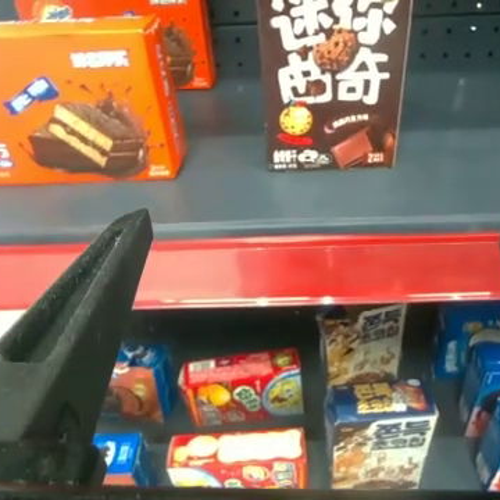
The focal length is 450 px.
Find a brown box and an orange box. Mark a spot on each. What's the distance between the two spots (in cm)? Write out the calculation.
Brown box: at (332, 42), depth ≈ 26.8 cm
Orange box: at (32, 102), depth ≈ 28.7 cm
Offset in the image plane ≈ 19.3 cm
Depth offset = 28.7 - 26.8 = 1.9 cm
Straight-line distance = √(offset in the image plane² + depth offset²) = √(19.3² + 1.9²) = 19.4 cm
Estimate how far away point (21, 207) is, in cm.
30.3
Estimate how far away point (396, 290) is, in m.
0.276
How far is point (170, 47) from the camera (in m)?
0.441
